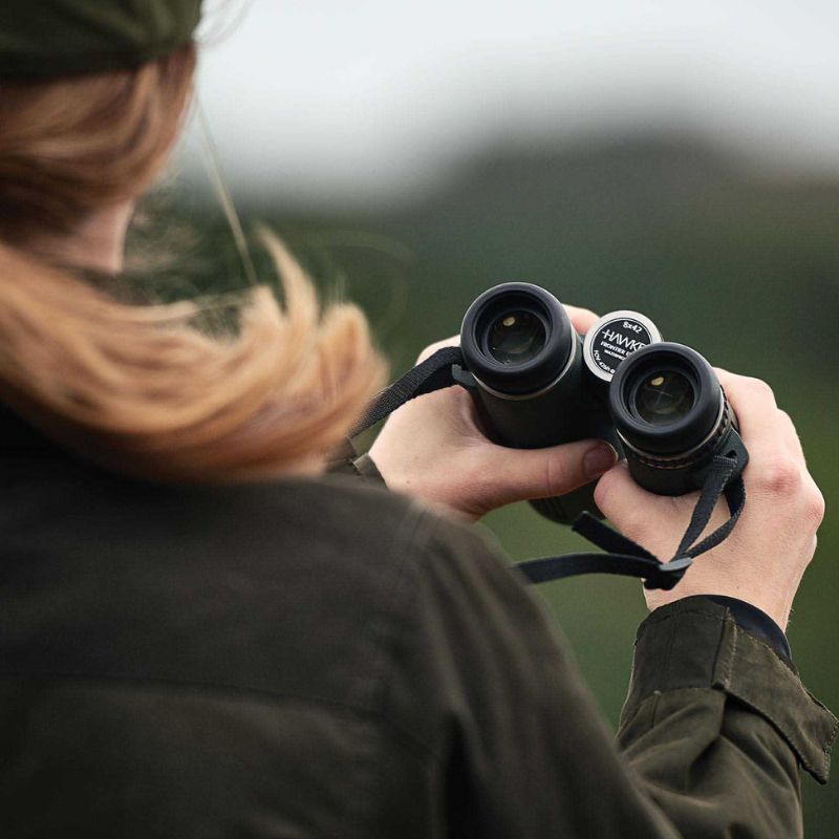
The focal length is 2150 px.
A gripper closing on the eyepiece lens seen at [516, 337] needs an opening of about 2.3 centimeters.
